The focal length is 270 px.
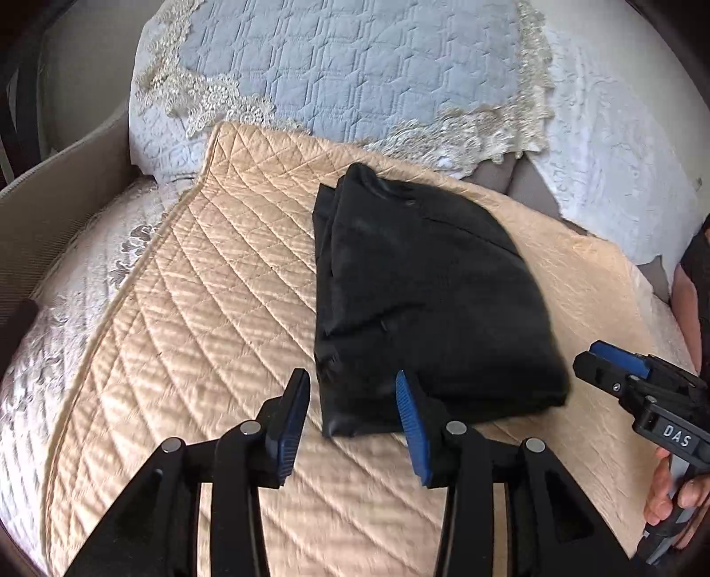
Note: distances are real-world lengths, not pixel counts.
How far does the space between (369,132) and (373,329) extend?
1.048 ft

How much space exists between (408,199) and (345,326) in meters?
0.146

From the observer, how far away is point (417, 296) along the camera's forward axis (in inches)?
6.21

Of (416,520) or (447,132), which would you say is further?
(447,132)

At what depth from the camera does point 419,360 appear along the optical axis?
0.132 m

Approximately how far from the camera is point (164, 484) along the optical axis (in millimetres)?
46

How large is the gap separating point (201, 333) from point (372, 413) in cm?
12.8

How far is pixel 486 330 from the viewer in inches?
6.02

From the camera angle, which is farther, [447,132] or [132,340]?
[447,132]

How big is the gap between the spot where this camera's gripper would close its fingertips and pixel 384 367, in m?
0.017

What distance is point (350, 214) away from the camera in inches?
8.14

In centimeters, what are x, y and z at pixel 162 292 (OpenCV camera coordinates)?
(-15.4, -0.9, 18.4)

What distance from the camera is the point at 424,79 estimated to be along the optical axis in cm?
28.0

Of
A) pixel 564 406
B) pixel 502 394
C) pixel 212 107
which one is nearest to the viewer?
pixel 502 394

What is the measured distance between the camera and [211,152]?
11.12 inches

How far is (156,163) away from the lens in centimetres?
32.3

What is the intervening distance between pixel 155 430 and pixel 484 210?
1.203 feet

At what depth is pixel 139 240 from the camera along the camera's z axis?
228 millimetres

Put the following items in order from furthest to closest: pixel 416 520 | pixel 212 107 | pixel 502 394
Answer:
pixel 212 107, pixel 502 394, pixel 416 520

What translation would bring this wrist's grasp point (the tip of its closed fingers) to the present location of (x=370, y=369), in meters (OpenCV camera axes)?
(0.009, -0.003, -0.003)

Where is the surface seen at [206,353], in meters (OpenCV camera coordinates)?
(-0.098, 0.034, 0.163)

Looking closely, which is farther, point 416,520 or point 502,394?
point 502,394

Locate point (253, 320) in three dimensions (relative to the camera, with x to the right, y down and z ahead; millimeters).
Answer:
(-71, 13, 190)

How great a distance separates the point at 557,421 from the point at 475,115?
0.410 m

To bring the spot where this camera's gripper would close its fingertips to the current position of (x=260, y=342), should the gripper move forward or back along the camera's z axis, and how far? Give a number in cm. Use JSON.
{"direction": "forward", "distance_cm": 4.9}

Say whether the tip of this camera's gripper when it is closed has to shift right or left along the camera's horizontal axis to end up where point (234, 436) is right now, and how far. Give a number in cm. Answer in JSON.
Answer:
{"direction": "left", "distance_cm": 3.4}

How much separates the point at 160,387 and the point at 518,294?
26.7 cm
